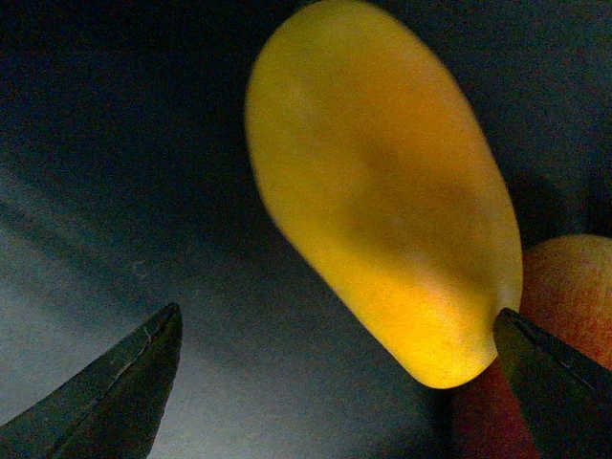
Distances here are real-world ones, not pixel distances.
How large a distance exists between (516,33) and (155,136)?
0.16 m

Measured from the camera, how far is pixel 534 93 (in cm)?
17.4

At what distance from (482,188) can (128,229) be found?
10.5 cm

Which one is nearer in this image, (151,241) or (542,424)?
(542,424)

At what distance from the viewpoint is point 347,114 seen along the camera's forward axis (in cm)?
8.7

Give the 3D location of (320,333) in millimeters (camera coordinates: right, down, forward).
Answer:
(5, 38, 145)

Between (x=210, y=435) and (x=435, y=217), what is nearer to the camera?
(x=435, y=217)

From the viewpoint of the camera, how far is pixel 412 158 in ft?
0.30

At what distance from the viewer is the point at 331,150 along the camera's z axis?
8.8cm

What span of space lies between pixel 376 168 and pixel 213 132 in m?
0.06

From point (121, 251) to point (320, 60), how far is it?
0.271 feet

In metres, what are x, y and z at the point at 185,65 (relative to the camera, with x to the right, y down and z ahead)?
(-0.039, -0.054, 0.122)

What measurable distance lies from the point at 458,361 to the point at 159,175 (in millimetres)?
106

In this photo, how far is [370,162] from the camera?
0.09 m

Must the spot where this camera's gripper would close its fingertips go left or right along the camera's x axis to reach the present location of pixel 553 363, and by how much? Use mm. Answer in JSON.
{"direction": "right", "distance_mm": 44}

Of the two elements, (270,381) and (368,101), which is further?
(270,381)

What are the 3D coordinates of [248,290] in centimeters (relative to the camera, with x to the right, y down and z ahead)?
(-2.0, 2.0, 13.3)

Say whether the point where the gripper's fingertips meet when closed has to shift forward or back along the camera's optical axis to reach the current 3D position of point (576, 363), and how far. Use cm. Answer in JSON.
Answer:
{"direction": "back", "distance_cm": 2.3}

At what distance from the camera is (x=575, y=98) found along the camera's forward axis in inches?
7.15

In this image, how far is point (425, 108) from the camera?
9.2 centimetres

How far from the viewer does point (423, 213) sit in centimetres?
9.3

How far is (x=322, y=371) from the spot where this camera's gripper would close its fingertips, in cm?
5.5

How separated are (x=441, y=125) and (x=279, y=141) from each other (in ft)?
0.13

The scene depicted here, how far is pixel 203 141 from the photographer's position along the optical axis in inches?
4.90

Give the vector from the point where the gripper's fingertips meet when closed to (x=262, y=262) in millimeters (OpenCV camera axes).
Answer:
(-23, -13, 33)
